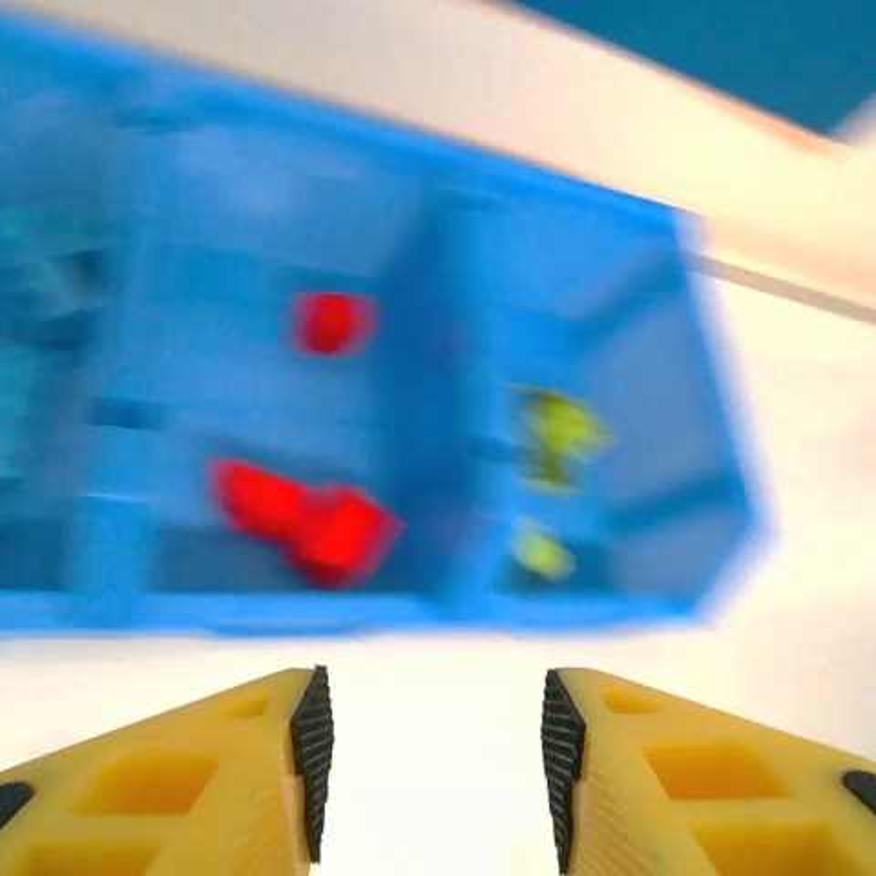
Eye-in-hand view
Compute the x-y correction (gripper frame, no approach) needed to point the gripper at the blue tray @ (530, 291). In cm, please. 6.6 cm to the right, 4.7 cm down
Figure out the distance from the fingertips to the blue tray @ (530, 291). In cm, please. 41.0 cm
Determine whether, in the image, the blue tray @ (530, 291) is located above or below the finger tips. above
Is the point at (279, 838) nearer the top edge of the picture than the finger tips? no
